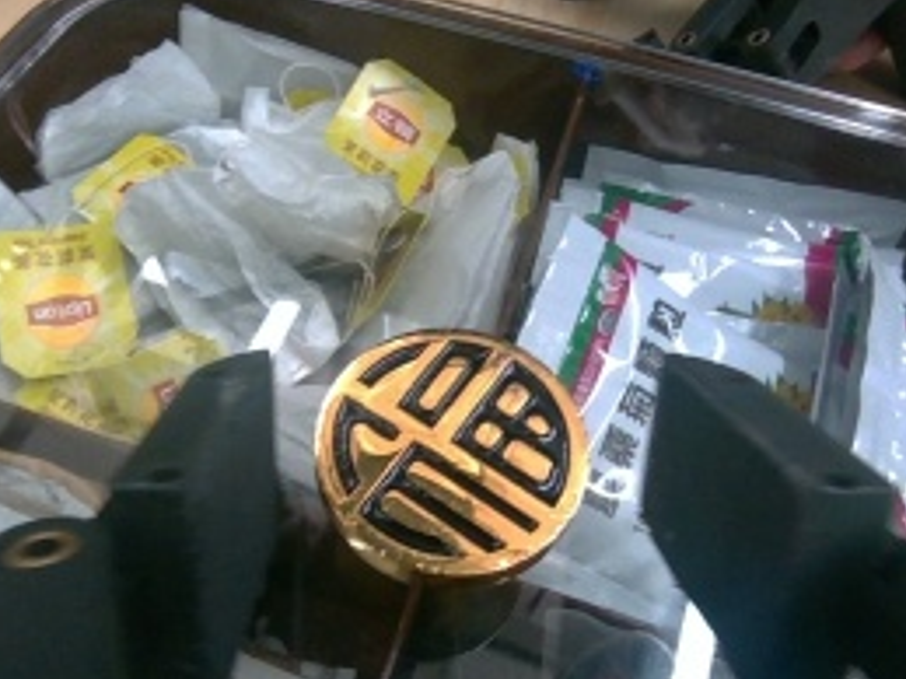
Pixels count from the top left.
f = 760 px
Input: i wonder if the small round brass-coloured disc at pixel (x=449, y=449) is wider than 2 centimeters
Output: yes
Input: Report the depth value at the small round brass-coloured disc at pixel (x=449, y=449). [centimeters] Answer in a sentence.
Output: Looking through the camera, the small round brass-coloured disc at pixel (x=449, y=449) is about 9.1 centimeters away.
